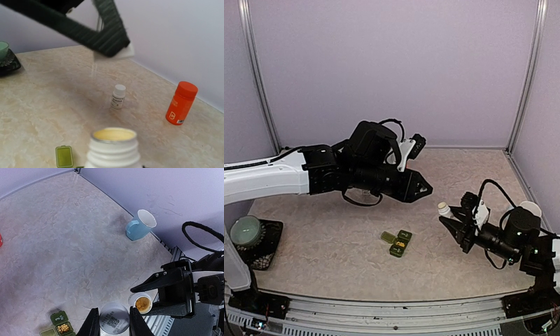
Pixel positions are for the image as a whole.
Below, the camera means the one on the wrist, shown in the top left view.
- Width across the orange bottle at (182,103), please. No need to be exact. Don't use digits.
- Two inches
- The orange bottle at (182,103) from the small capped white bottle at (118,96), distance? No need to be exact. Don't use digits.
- Six inches
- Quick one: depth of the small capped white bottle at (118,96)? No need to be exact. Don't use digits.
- Eighteen inches
